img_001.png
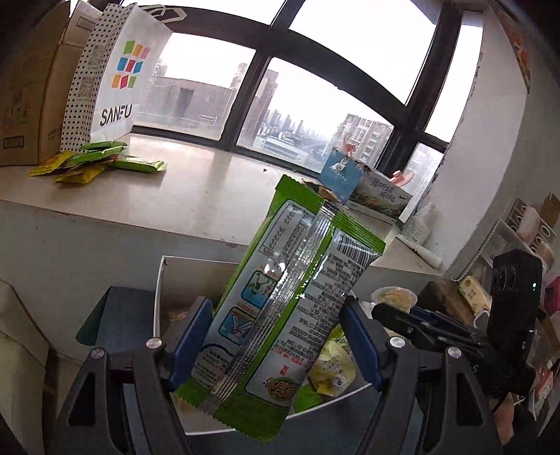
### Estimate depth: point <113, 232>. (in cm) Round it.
24 cm

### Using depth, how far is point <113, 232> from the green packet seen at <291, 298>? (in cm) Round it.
27 cm

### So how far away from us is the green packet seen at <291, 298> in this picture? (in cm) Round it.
11 cm

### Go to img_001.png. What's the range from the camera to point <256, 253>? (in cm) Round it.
11 cm

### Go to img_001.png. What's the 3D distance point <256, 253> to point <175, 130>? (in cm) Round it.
77 cm

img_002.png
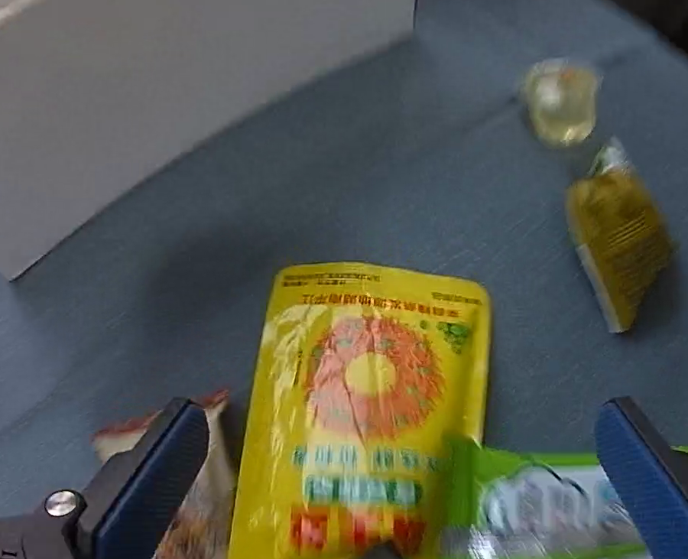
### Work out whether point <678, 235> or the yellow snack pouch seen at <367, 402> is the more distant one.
point <678, 235>

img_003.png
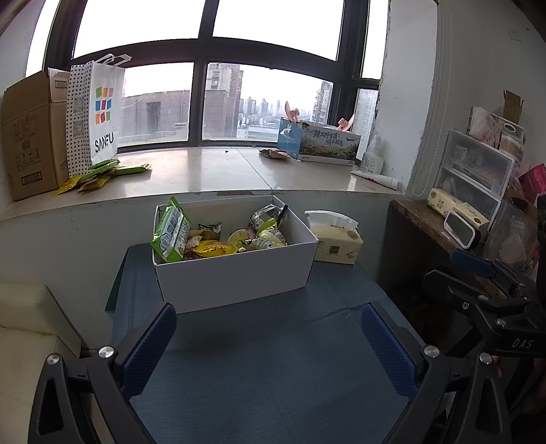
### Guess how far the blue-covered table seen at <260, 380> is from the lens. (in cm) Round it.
27 cm

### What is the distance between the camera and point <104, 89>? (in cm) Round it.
53 cm

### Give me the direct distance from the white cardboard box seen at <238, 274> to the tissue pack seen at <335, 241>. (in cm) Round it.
26 cm

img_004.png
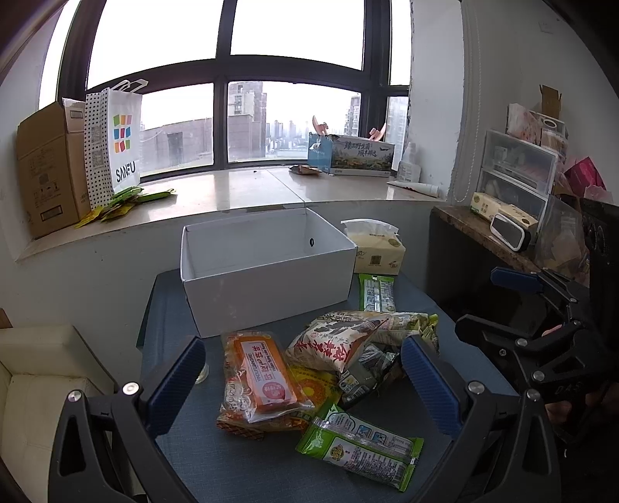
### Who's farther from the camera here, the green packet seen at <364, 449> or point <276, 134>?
point <276, 134>

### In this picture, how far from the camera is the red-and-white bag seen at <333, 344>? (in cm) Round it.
24 cm

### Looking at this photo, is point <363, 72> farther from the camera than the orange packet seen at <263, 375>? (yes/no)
yes

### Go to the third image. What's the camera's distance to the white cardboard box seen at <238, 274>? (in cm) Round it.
36 cm

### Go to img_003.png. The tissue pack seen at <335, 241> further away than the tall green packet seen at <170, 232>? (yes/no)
yes

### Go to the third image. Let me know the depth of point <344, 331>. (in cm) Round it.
37 cm

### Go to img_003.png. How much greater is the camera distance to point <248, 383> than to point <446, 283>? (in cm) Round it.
15 cm

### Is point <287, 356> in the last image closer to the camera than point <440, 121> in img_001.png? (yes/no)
yes

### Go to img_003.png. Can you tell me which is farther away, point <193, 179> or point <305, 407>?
point <193, 179>

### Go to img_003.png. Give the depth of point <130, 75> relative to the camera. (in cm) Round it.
69 cm

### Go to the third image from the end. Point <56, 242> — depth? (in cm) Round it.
21 cm

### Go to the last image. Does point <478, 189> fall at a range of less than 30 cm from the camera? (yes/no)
no

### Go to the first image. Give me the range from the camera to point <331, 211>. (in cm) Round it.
12 cm

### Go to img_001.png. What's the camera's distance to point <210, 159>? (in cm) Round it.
57 cm

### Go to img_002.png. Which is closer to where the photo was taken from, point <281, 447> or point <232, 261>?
point <281, 447>

